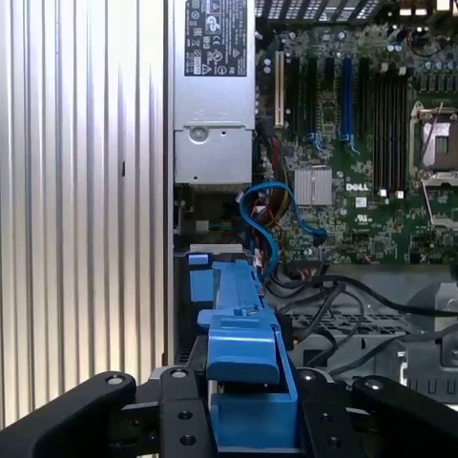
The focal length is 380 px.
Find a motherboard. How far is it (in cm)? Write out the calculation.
Position in the image: (390, 119)
Opposite edges: (381, 24), (384, 262)
Apparent size = √((384 − 381)² + (262 − 24)²) = 238 px
True size ≈ 28.0 cm
Distance from the camera = focal length × true size ÷ apparent size = 380 × 28.0 ÷ 238 = 44.7 cm
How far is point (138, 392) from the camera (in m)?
0.11
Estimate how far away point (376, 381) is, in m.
0.11
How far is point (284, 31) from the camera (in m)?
0.43
